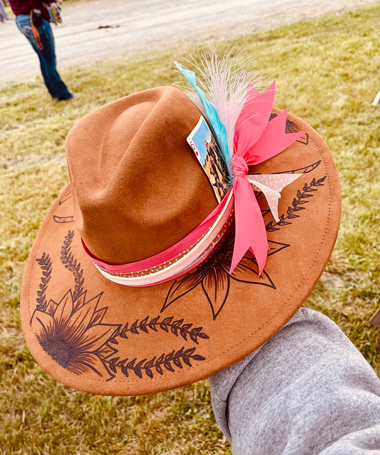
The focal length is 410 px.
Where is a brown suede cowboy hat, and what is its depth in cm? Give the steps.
Pixel: (152, 230)
Endpoints: (32, 350), (320, 138)
Apparent span = √((320 − 32)² + (350 − 138)²) = 358 px
Physical span ≈ 34.1 cm
Distance = focal length × physical span / apparent span = 410 × 34.1 / 358 = 39.1 cm
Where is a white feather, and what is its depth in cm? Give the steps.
Pixel: (224, 84)
Endpoints: (213, 46), (231, 153)
Apparent span = √((231 − 213)² + (153 − 46)²) = 109 px
Physical span ≈ 11.9 cm
Distance = focal length × physical span / apparent span = 410 × 11.9 / 109 = 44.8 cm
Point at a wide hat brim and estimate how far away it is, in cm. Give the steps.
Pixel: (182, 306)
Endpoints: (32, 354), (339, 222)
Apparent span = √((339 − 32)² + (354 − 222)²) = 334 px
Physical span ≈ 32.2 cm
Distance = focal length × physical span / apparent span = 410 × 32.2 / 334 = 39.5 cm
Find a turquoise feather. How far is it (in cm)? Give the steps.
Pixel: (209, 113)
Endpoints: (175, 61), (229, 168)
Apparent span = √((229 − 175)² + (168 − 61)²) = 120 px
Physical span ≈ 12.6 cm
Distance = focal length × physical span / apparent span = 410 × 12.6 / 120 = 43.0 cm
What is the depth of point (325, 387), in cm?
32.3
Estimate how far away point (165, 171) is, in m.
0.373
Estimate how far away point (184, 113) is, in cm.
38.8
